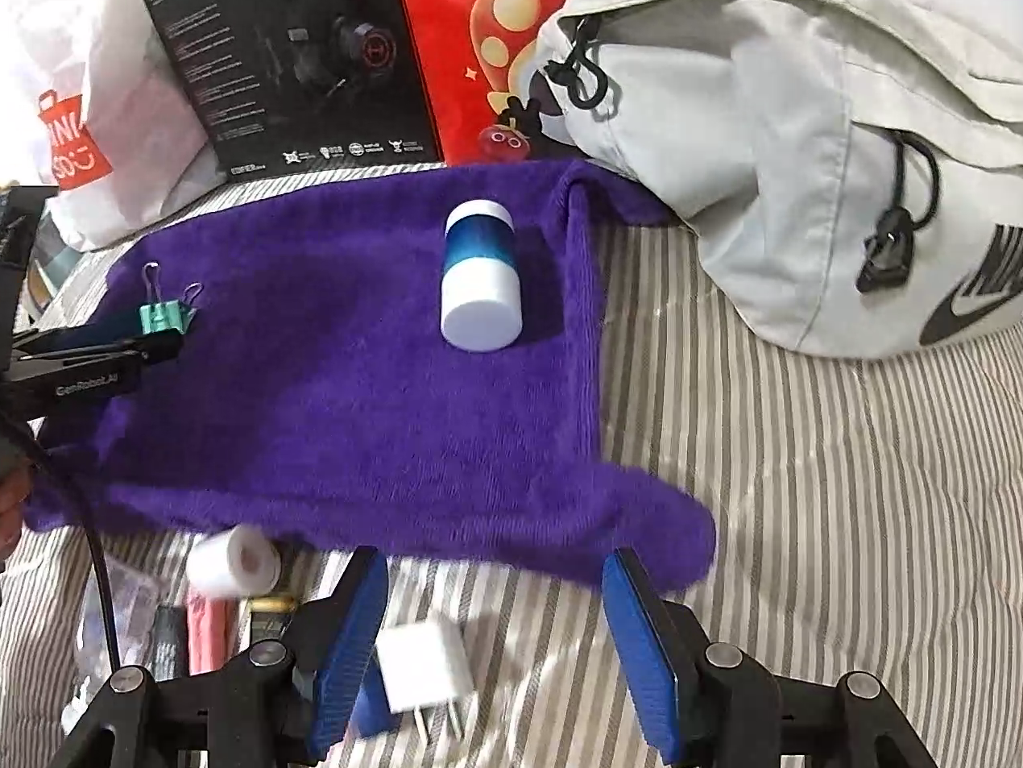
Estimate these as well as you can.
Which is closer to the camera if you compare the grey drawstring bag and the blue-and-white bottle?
grey drawstring bag
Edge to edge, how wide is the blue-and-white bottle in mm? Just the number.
34
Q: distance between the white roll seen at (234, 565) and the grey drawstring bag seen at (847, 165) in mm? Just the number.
270
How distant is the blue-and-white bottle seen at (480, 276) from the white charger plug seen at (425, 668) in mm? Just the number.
156
